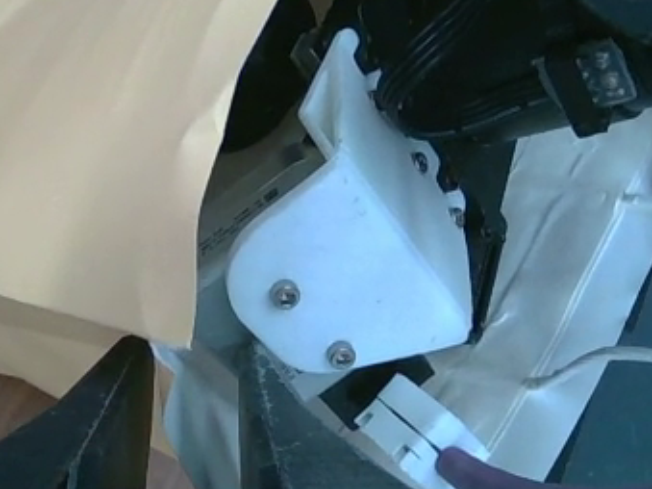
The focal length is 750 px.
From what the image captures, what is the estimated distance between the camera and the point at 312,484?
7.9cm

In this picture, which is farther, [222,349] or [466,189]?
[466,189]

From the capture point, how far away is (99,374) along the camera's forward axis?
11.5 cm

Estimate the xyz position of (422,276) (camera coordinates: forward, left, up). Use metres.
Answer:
(0.150, -0.018, -0.006)

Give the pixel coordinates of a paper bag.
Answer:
(70, 108)

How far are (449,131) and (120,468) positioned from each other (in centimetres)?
11.1

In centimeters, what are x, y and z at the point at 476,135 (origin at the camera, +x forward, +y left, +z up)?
(19.2, -3.7, 2.7)

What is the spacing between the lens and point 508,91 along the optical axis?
0.178 m

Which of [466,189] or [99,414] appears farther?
[466,189]

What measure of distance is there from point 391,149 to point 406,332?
1.56 inches

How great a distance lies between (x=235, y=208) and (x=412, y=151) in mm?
46

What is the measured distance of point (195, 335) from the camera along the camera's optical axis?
14.9cm

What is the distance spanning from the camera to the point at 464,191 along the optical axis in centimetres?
19.8

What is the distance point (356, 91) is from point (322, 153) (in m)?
0.024

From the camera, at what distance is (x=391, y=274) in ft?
0.485

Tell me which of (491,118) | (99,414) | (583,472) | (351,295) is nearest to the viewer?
(99,414)

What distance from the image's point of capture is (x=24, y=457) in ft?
0.271

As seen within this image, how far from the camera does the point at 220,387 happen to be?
14.7cm
